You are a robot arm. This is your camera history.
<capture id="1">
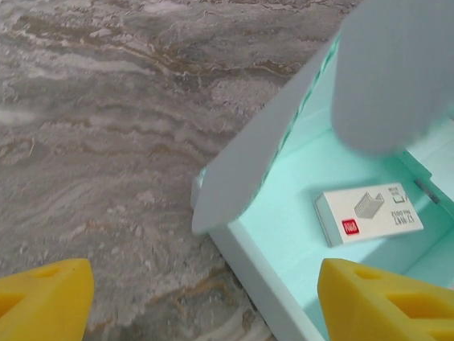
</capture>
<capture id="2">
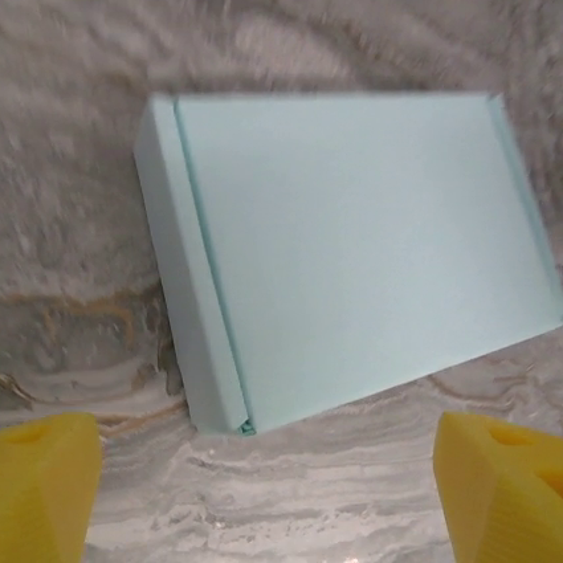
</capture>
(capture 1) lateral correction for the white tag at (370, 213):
96 millimetres to the right
